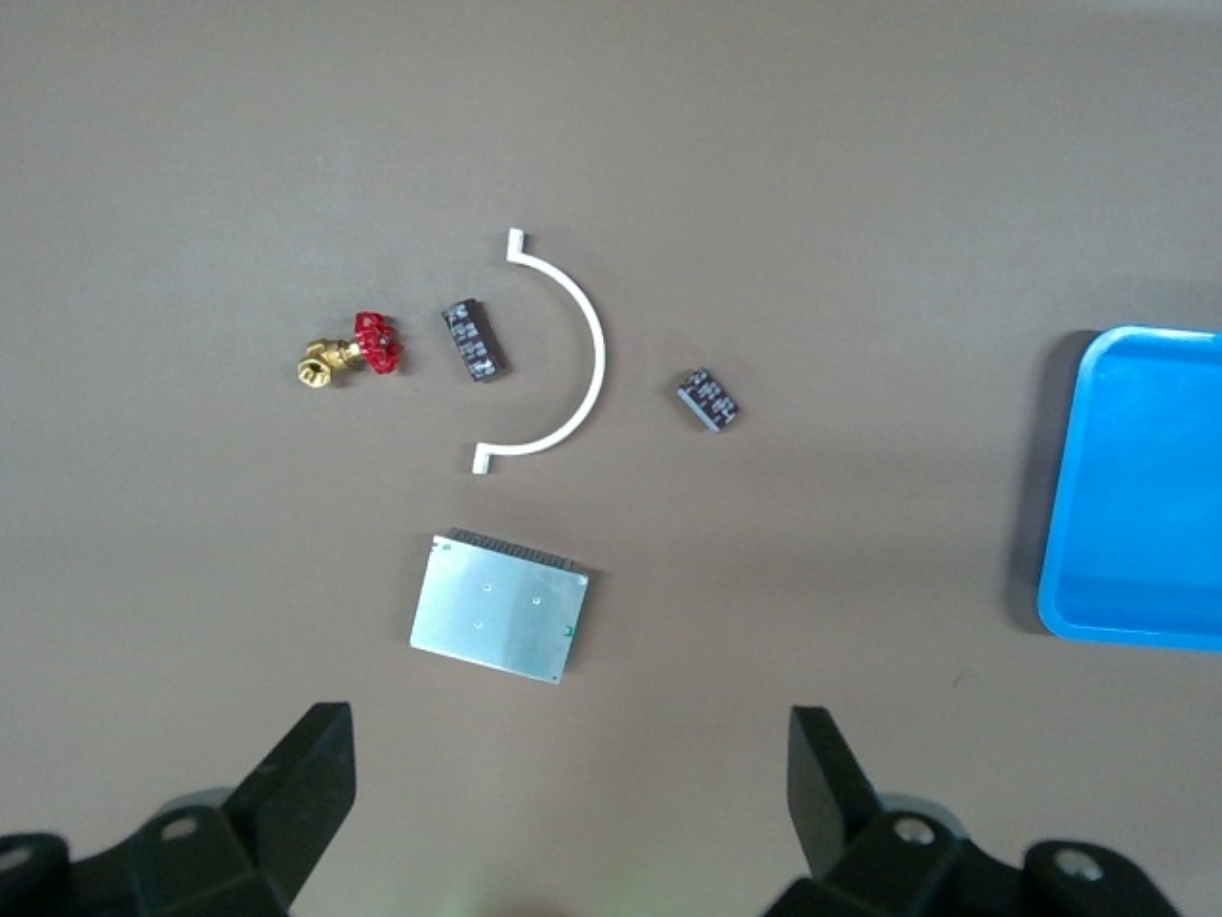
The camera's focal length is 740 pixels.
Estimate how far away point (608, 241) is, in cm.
60.0
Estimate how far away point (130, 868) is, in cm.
9.8
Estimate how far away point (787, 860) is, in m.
0.685
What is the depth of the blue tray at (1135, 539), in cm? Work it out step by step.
Real span ~ 26.2 cm
Opposite edges: (1130, 327), (1130, 642)
Span in pixels = 642 - 327 = 315 px
Depth = focal length * real span / span in pixels = 740 * 26.2 / 315 = 61.5 cm
